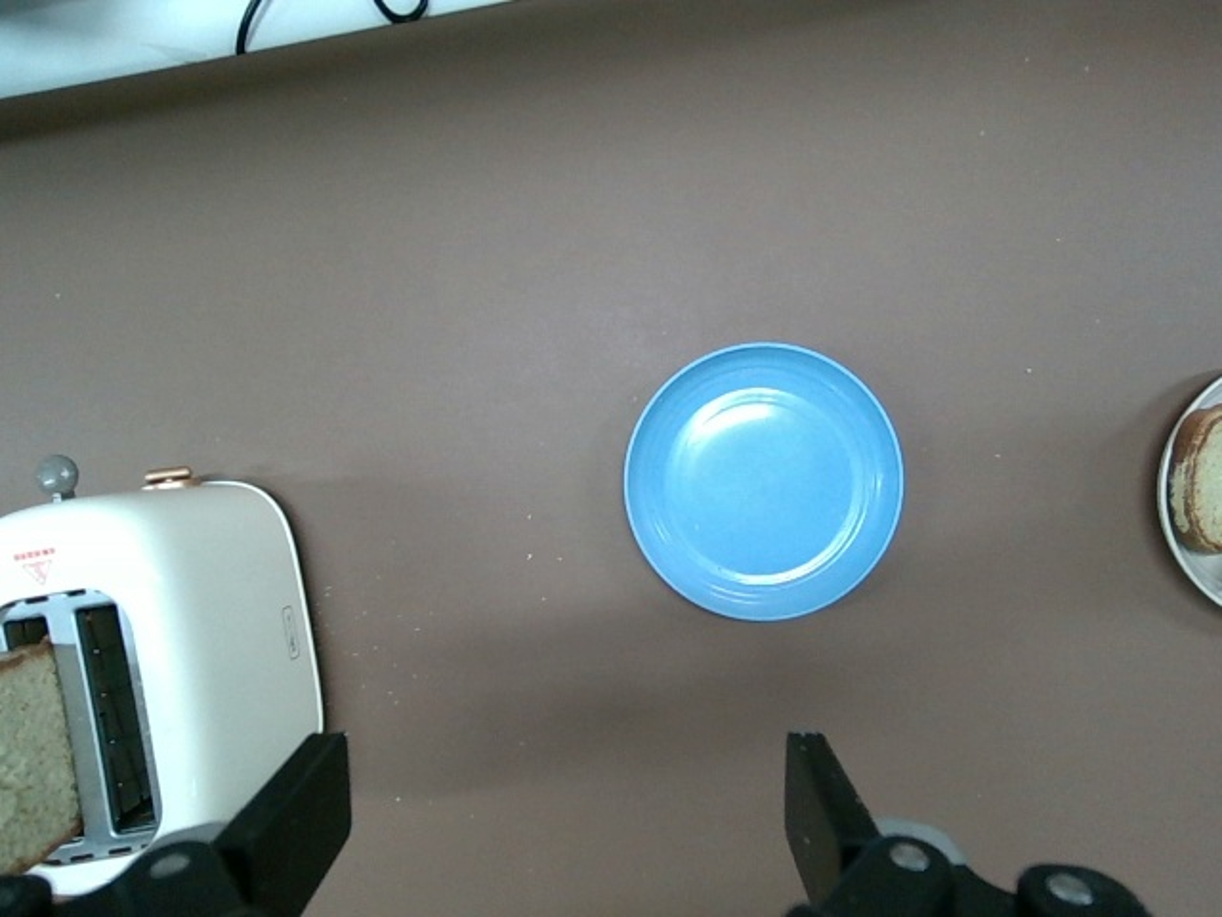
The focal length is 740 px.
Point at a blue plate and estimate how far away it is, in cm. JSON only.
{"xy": [766, 463], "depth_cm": 54.5}
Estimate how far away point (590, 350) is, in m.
0.56
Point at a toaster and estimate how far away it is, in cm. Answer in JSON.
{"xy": [163, 591], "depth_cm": 41.6}
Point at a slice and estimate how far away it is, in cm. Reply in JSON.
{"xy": [41, 807], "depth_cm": 39.5}
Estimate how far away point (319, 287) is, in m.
0.56
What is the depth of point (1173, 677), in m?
0.54
